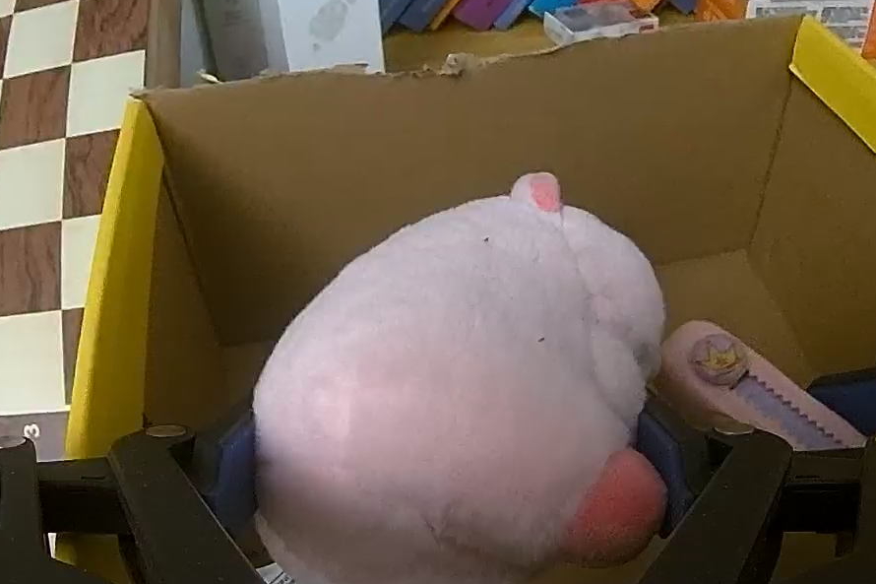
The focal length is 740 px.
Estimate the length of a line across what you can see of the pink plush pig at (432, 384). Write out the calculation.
Actual span ≈ 6.9 cm
Endpoints: (257, 384), (649, 384)
Apparent span = 649 − 257 = 392 px
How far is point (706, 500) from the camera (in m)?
0.079
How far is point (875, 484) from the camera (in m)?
0.076
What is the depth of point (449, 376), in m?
0.108
